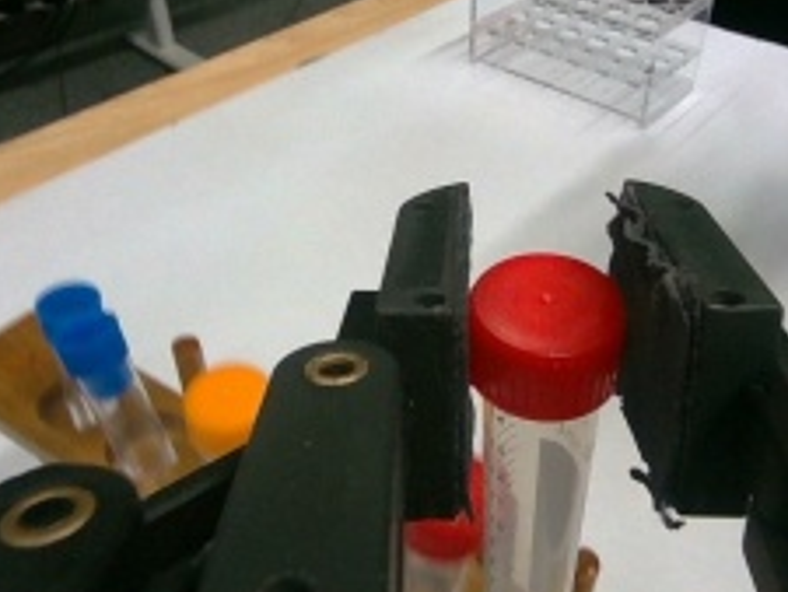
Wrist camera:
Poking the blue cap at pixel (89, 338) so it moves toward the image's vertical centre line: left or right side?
Left

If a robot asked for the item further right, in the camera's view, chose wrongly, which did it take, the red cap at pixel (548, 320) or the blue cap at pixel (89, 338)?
The blue cap

